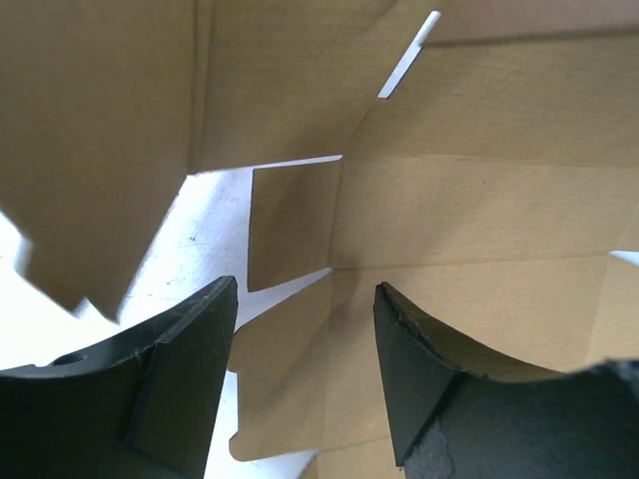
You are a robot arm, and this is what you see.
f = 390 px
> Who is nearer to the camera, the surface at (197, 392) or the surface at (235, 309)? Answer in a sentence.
For the surface at (197, 392) versus the surface at (235, 309), closer to the camera is the surface at (197, 392).
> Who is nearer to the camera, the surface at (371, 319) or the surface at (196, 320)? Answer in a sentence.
For the surface at (371, 319) versus the surface at (196, 320), closer to the camera is the surface at (196, 320).
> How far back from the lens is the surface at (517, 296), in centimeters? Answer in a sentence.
The z-distance from the camera to the surface at (517, 296) is 21.0 cm.
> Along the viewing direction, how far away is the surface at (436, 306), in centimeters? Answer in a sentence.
In this image, the depth of the surface at (436, 306) is roughly 20.0 cm.
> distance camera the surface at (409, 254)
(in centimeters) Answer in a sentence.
From the lens, the surface at (409, 254) is about 18.7 cm away.
